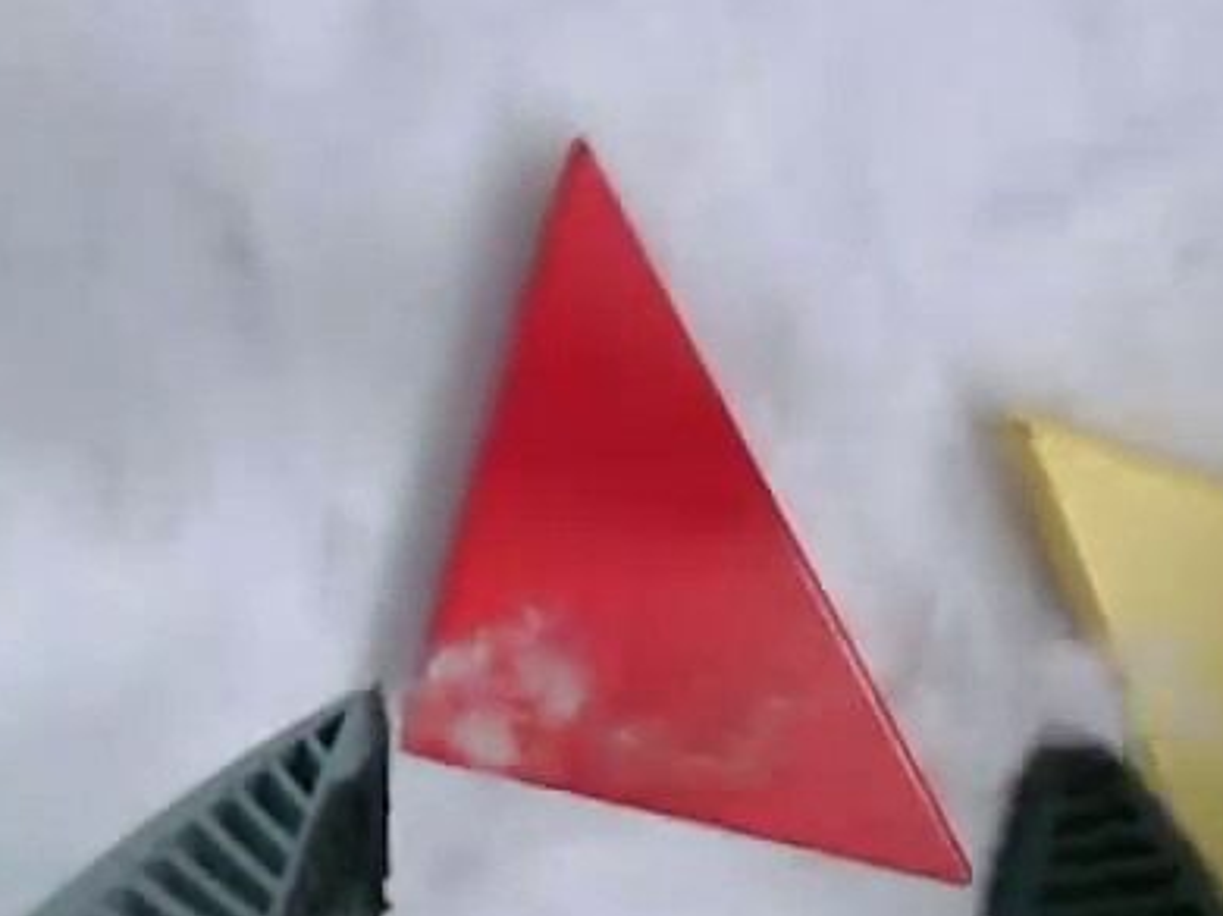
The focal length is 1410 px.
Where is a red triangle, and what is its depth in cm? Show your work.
Location: (641, 647)
Edges: (404, 706), (776, 509)
Size in the image = sqrt((776 - 404)^2 + (706 - 509)^2) = 421 px
Actual size: about 4.6 cm
Distance from the camera = focal length * actual size / size in the image = 1410 * 4.6 / 421 = 15.4 cm
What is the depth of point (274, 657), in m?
0.16
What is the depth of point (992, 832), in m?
0.17
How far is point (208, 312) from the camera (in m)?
0.15
